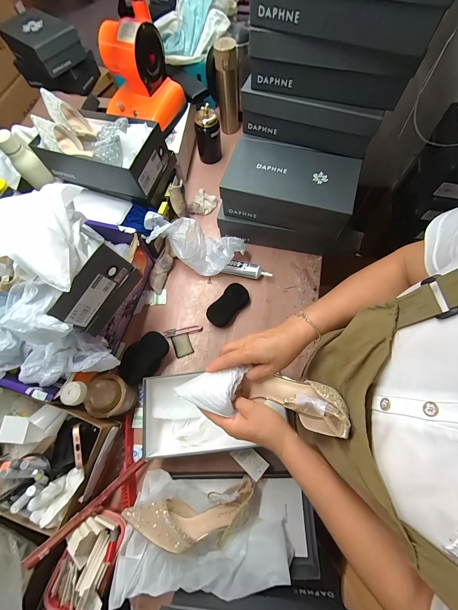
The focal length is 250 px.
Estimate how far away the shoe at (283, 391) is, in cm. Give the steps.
Edges: (175, 389), (350, 420)
Actual size across the view: about 26.3 cm
Size in the image = sqrt((350 - 175)^2 + (420 - 389)^2) = 178 px
Depth = focal length * actual size / size in the image = 250 * 26.3 / 178 = 36.9 cm
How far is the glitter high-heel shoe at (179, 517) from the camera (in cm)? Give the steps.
Edges: (124, 519), (256, 487)
Actual size across the view: about 25.7 cm
Size in the image = sqrt((256 - 124)^2 + (519 - 487)^2) = 136 px
Depth = focal length * actual size / size in the image = 250 * 25.7 / 136 = 47.2 cm
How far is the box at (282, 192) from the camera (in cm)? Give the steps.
Edges: (224, 173), (354, 201)
Actual size across the view: about 32.8 cm
Size in the image = sqrt((354 - 224)^2 + (201 - 173)^2) = 133 px
Depth = focal length * actual size / size in the image = 250 * 32.8 / 133 = 61.7 cm
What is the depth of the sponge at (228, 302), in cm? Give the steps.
Edges: (245, 288), (211, 324)
Actual size across the view: about 13.1 cm
Size in the image = sqrt((245 - 211)^2 + (324 - 288)^2) = 50 px
Depth = focal length * actual size / size in the image = 250 * 13.1 / 50 = 65.5 cm
